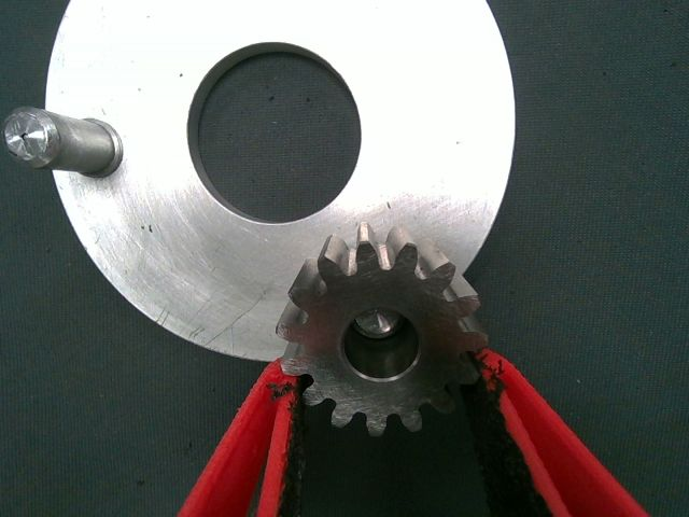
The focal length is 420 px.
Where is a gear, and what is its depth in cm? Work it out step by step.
Location: (377, 323)
Edge pixels: (307, 260), (454, 407)
Size in pixels = √((454 − 307)² + (407 − 260)²) = 208 px
Actual size ≈ 4.2 cm
Depth = focal length × actual size / size in pixels = 420 × 4.2 / 208 = 8.5 cm
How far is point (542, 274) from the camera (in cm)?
13.2
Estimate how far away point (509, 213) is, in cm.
12.8
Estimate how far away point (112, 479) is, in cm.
15.2
